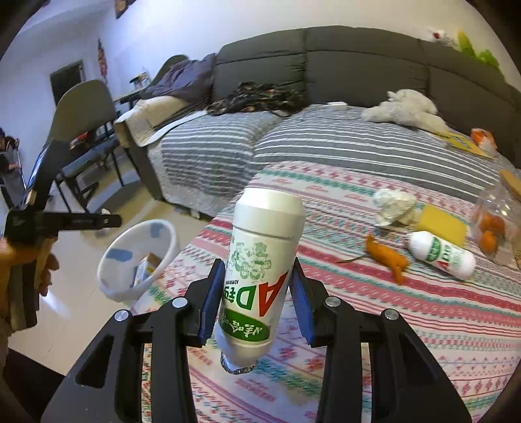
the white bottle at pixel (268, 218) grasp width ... 1.3 inches
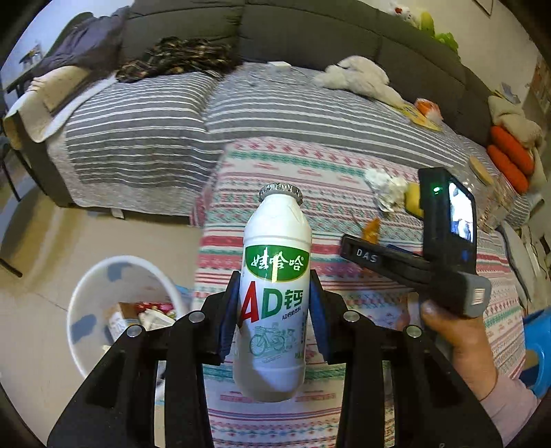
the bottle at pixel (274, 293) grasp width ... 1.4 inches
